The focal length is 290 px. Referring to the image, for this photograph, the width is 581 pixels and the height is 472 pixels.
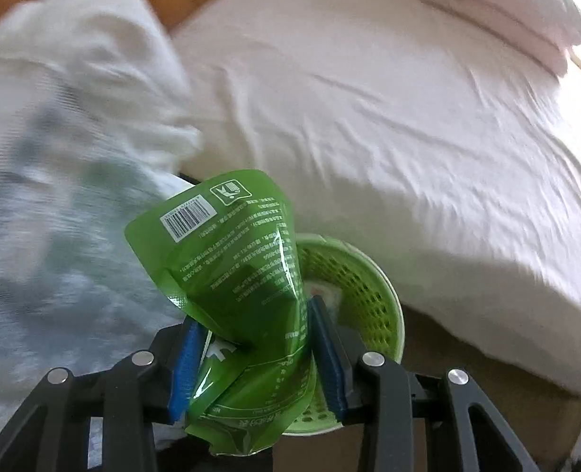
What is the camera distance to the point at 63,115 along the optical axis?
13.8 centimetres

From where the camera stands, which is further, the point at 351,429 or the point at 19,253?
the point at 351,429

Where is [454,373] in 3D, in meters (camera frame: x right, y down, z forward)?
(0.049, 0.040, 0.069)

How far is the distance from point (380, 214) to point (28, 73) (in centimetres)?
45.5

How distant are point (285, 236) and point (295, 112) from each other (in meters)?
0.435

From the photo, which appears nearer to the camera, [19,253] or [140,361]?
[140,361]

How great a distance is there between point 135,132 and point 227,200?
0.157 meters

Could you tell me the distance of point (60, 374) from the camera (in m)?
0.055

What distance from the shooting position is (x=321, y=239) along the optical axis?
381 mm

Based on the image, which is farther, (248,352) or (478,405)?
(248,352)

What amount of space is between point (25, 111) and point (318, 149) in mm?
409

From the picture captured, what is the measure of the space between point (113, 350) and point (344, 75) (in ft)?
1.989

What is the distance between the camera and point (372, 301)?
42.7 centimetres

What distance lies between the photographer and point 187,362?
0.259 feet

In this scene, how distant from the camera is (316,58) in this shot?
21.05 inches

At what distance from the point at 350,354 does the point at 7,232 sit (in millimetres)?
211

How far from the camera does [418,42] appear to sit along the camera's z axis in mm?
571

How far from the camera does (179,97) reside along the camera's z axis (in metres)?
0.195

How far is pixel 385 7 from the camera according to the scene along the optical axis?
62.7cm

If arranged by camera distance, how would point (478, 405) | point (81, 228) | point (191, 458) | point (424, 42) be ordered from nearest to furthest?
1. point (478, 405)
2. point (81, 228)
3. point (191, 458)
4. point (424, 42)

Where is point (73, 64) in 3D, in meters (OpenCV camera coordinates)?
(-0.138, -0.114, 0.126)

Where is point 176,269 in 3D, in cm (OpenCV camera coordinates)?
(-3.6, 1.1, 8.8)

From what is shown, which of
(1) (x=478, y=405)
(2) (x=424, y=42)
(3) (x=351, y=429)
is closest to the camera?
(1) (x=478, y=405)
